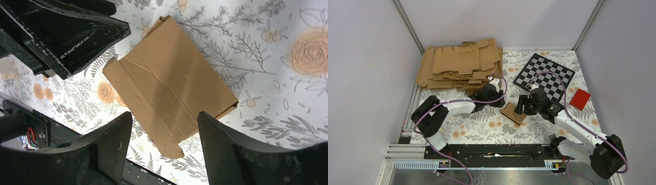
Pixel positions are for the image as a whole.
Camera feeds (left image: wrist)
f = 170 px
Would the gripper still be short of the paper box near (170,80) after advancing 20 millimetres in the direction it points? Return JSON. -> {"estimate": true}
